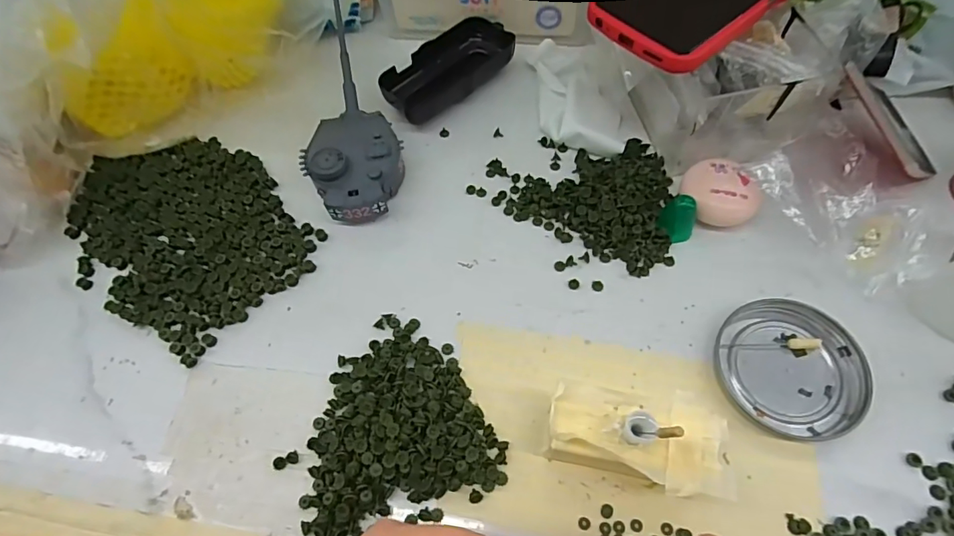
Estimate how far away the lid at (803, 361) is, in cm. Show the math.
Edge pixels: (713, 367), (870, 367)
True size ~ 8.9 cm
Size in pixels = 870 - 713 = 157 px
Focal length ~ 490 px
Distance from the camera = focal length * true size / size in pixels = 490 * 8.9 / 157 = 27.8 cm
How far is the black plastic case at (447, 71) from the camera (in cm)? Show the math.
Edge pixels: (393, 107), (504, 28)
True size ~ 10.8 cm
Size in pixels = sqrt((504 - 393)**2 + (107 - 28)**2) = 136 px
Distance from the camera = focal length * true size / size in pixels = 490 * 10.8 / 136 = 38.9 cm
